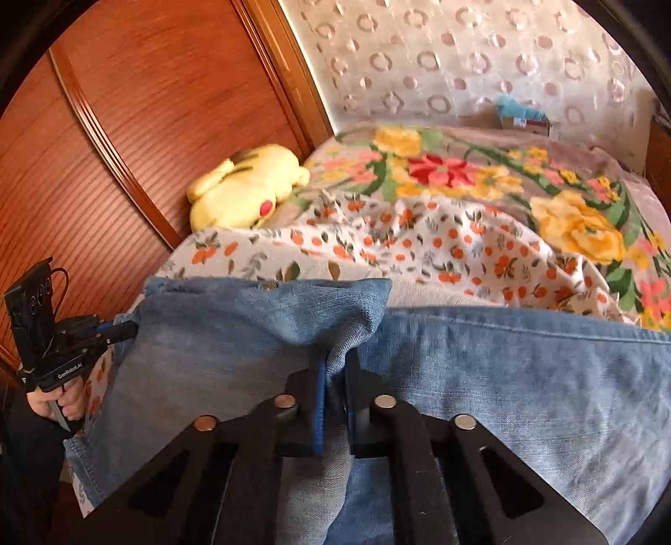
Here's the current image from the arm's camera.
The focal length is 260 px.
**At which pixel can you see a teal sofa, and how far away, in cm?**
I don't see the teal sofa anywhere in the frame.

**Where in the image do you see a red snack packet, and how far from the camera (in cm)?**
I can't find the red snack packet in this picture.

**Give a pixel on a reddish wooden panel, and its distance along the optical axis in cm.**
(147,126), 52 centimetres

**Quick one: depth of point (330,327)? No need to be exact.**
13 centimetres.

